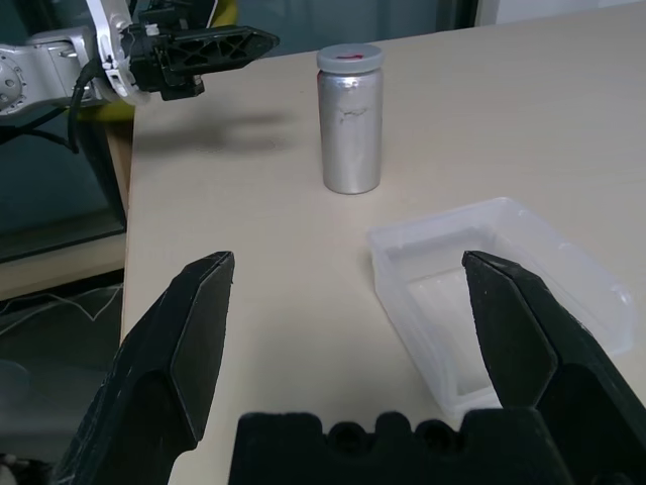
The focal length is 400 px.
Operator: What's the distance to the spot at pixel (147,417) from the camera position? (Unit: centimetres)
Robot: Somewhere near 7.3 centimetres.
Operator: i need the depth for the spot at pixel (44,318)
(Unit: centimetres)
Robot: 136.1 centimetres or so.
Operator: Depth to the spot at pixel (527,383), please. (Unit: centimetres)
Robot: It's about 8.5 centimetres away.
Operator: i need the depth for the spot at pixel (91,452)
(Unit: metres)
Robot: 0.061 metres.
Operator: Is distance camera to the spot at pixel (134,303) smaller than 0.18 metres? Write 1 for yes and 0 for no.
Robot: 0
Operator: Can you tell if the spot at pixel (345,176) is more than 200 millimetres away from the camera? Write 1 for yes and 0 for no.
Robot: 1
